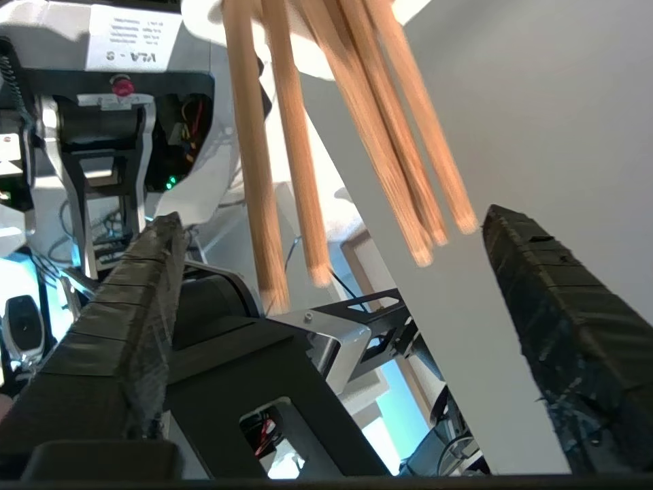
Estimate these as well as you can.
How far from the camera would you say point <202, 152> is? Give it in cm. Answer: 76.5 cm
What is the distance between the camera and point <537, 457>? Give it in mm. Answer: 167 mm
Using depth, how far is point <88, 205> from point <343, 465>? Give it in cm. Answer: 60.3 cm
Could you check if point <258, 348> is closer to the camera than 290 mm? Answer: No
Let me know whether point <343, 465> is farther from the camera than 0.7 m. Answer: No
